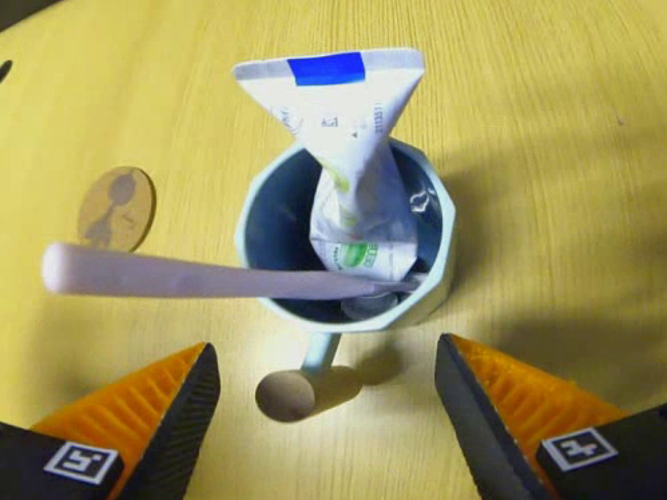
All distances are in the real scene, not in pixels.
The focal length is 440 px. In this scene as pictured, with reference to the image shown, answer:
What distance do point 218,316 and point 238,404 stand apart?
66mm

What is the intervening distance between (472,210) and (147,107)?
0.281 metres

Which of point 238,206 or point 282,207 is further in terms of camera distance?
point 238,206

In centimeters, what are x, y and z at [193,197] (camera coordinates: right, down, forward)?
(-9.9, -4.0, 29.0)

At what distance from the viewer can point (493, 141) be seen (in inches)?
9.23

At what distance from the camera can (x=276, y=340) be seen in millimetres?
251

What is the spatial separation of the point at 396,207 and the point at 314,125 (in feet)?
0.181

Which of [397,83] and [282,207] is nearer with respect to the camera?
[397,83]

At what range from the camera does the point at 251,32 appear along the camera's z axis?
31.2cm

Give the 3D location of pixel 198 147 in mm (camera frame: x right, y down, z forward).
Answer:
(-101, -83, 299)

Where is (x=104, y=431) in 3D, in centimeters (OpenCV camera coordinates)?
(-5.7, 5.7, 9.1)

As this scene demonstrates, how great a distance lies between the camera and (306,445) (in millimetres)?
233

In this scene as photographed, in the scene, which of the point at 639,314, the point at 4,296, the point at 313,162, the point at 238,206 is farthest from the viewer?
the point at 4,296

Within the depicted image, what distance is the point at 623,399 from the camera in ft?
0.604

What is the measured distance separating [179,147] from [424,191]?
22.4 cm

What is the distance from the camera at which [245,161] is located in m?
0.283

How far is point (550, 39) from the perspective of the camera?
0.232 meters

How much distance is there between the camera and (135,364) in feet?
0.910

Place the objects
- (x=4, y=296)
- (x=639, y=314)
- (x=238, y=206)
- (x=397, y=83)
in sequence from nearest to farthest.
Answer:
(x=397, y=83) < (x=639, y=314) < (x=238, y=206) < (x=4, y=296)

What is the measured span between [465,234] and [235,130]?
18.0cm

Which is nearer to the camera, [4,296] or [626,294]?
[626,294]

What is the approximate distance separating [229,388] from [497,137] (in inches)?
9.41

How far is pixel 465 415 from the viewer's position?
12.0 cm
